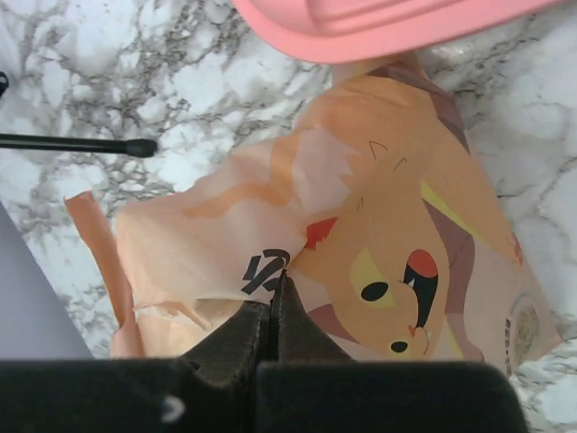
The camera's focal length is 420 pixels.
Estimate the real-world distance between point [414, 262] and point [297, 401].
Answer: 15.8 centimeters
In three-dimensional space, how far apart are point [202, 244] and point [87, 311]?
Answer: 55.9 centimeters
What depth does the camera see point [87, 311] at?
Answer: 61.5 centimeters
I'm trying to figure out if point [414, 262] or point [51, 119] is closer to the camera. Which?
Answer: point [414, 262]
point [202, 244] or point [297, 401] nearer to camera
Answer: point [297, 401]
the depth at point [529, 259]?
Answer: 27.2 centimeters
